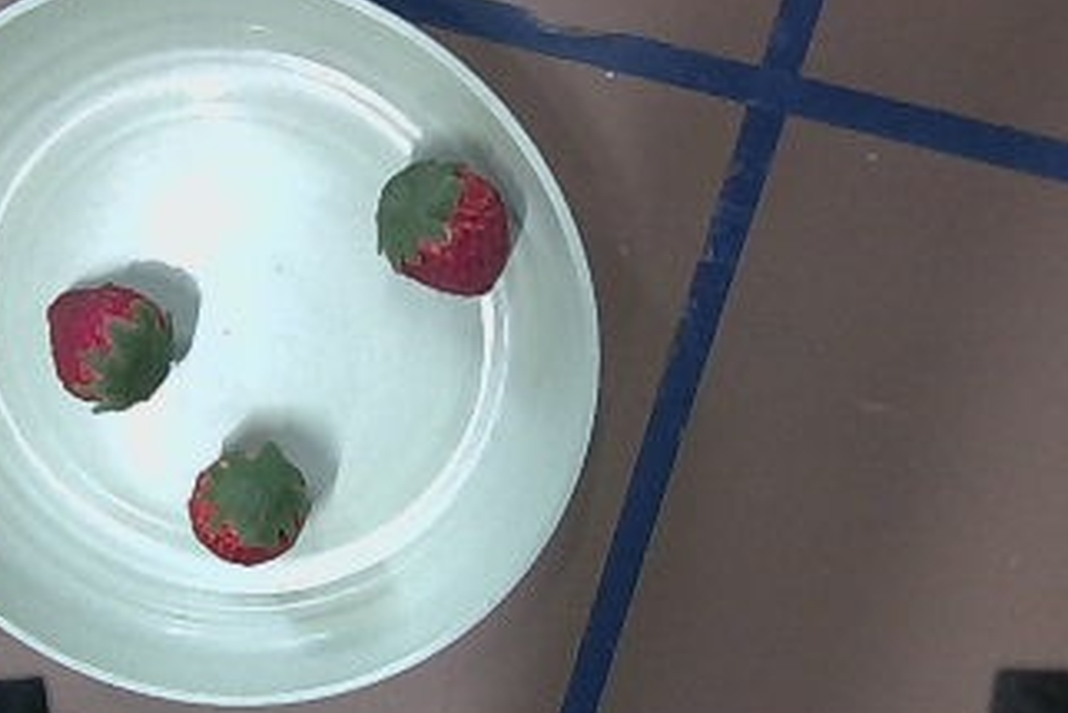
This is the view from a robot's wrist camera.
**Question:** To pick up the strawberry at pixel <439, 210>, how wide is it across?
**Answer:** About 3.1cm.

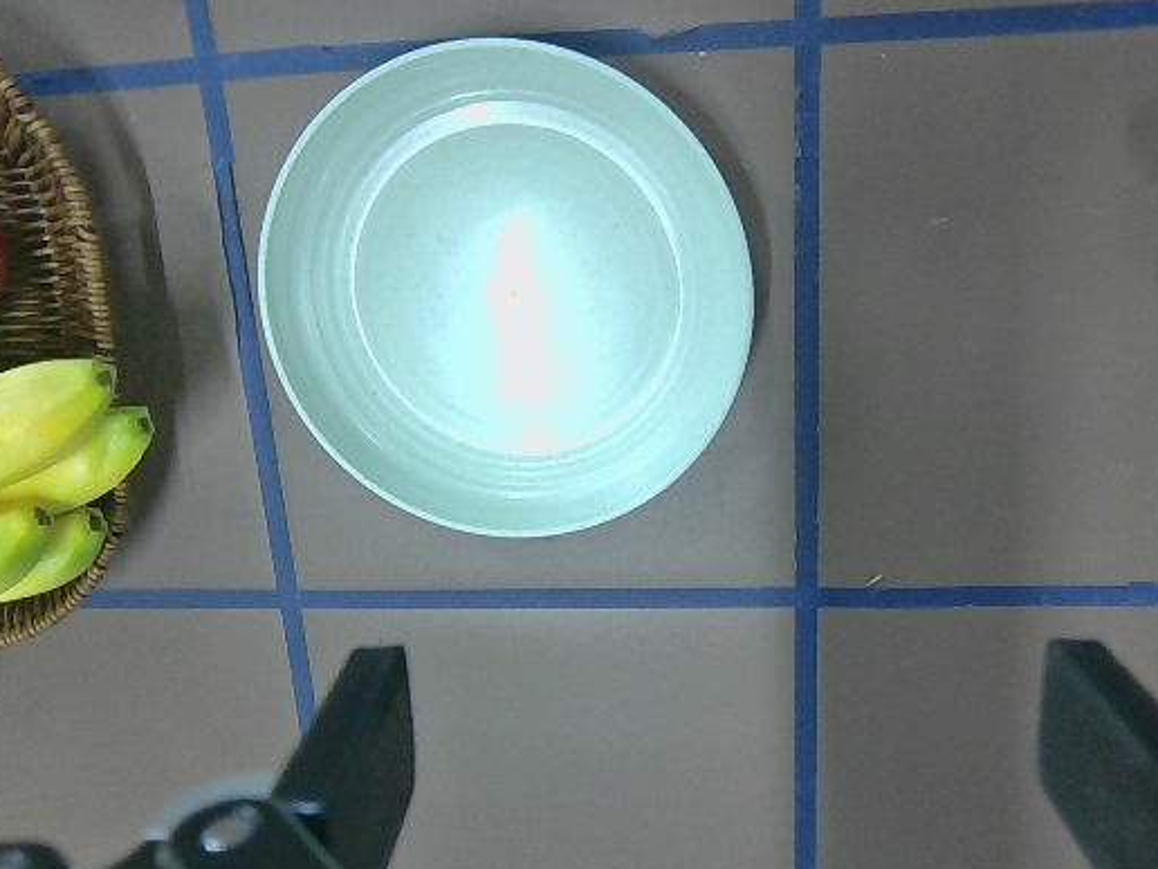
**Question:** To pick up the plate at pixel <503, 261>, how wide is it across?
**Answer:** About 19.5cm.

